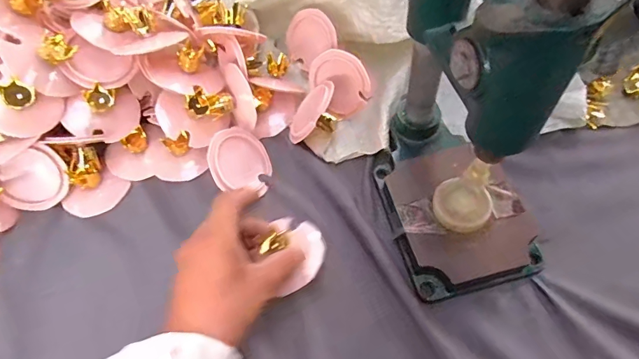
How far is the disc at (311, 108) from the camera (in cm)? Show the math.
Endpoints: (330, 80), (291, 141)
Real size ≈ 8.0 cm
Apparent size = √((330 − 291)² + (141 − 80)²) = 72 px
Focal length ≈ 390 px
Depth = focal length × real size / apparent size = 390 × 8.0 / 72 = 43.3 cm
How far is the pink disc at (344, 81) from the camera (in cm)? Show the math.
Endpoints: (320, 54), (359, 110)
Real size ≈ 7.7 cm
Apparent size = √((359 − 320)² + (110 − 54)²) = 68 px
Depth = focal length × real size / apparent size = 390 × 7.7 / 68 = 44.2 cm
